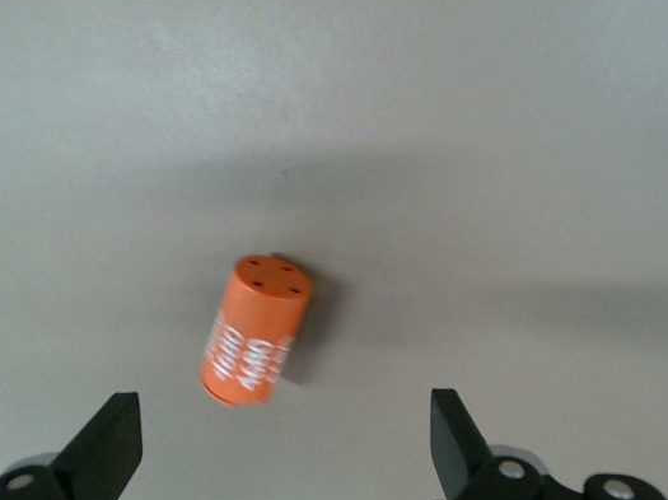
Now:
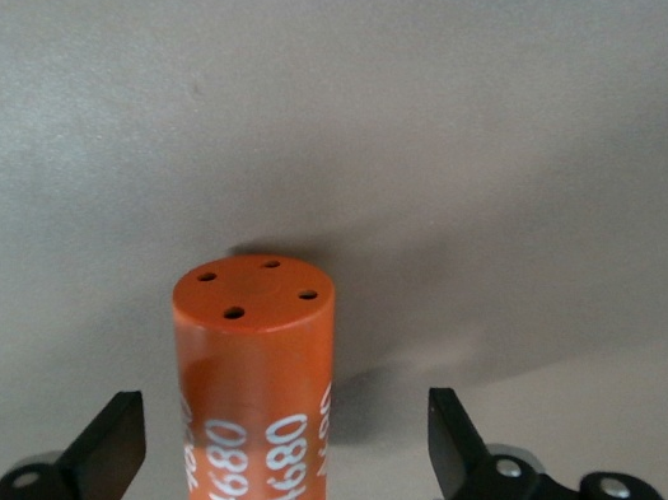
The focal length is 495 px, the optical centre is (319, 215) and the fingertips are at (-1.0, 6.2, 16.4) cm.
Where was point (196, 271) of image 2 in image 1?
[249, 257]
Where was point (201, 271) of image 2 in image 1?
[252, 258]
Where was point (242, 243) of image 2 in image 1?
[279, 252]
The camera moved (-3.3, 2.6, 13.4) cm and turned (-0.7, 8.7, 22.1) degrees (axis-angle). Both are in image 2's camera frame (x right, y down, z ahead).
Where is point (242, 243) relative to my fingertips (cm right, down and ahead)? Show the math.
In image 1: (279, 252)
Lens distortion: small
Corrected for the turn = (279, 252) rotated by (0.7, -8.7, -22.1) degrees = (220, 274)
Shift in y = 274 - 243 = 31 px
Pixels from centre = 274 - 215 = 59 px
Depth = (focal length · move down - pixels from centre · move ahead) / shift = (495 · 2.6 - 59 · 13.4) / 31 = (1287 - 790.6) / 31 = 496.4 / 31 = 16.0 cm
Right of the camera = (x - centre x) · depth / focal length = (242 - 319) · 16.0 / 495 = -2.5 cm
Down from the camera = (y - centre y) · depth / focal length = (243 - 215) · 16.0 / 495 = 0.9 cm
From the fingertips = (right, down, depth) - fingertips = (-2.5, 0.9, 16.0) - (-1.0, 6.2, 16.4) = (-1.5, -5.3, -0.4) cm
Between the fingers? no
